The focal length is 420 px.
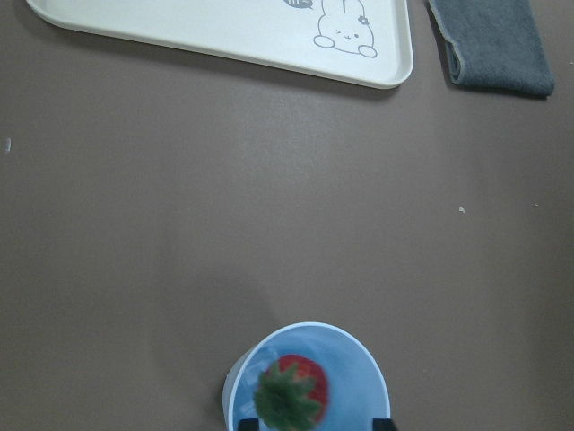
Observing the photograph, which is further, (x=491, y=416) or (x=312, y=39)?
(x=312, y=39)

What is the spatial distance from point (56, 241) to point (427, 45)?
0.36 meters

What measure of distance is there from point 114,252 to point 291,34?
226 mm

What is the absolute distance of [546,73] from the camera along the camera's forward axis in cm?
42.3

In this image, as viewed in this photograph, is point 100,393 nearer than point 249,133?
Yes

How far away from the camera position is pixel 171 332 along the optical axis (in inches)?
9.99

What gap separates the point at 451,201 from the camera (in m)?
0.35

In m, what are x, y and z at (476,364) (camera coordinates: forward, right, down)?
(0.309, 0.140, 0.108)

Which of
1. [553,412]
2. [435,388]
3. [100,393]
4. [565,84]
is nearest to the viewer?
[100,393]

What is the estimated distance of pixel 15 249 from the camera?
243 mm

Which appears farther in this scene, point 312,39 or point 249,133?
point 312,39

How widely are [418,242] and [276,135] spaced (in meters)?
0.14

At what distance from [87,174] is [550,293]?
1.216ft

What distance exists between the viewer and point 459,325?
0.32 m

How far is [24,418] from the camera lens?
8.64 inches

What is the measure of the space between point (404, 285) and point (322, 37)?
218 millimetres

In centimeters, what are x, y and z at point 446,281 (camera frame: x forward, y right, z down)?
(32.3, 12.3, 4.9)

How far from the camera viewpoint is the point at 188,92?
307 millimetres

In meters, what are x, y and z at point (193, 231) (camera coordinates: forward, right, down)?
(0.277, -0.062, 0.009)

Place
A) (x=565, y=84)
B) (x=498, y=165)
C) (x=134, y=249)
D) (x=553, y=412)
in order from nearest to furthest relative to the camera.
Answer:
(x=134, y=249) → (x=553, y=412) → (x=498, y=165) → (x=565, y=84)

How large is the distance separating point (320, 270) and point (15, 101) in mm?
230

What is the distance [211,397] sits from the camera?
0.25 m

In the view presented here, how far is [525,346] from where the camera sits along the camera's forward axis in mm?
327
